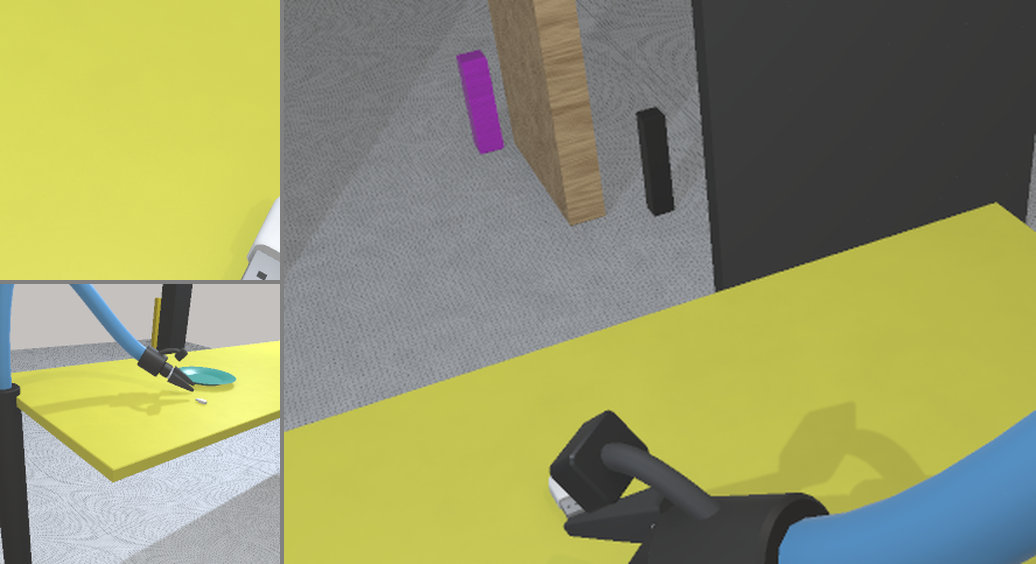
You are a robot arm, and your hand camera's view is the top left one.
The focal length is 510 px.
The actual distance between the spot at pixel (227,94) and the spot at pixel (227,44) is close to 3 cm.
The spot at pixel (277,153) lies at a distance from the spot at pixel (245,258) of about 4 cm.
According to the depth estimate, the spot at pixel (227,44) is 20 cm from the camera.
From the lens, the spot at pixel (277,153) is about 16 cm away.
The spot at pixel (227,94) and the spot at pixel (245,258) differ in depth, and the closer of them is the spot at pixel (245,258).
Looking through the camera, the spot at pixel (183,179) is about 15 cm away.
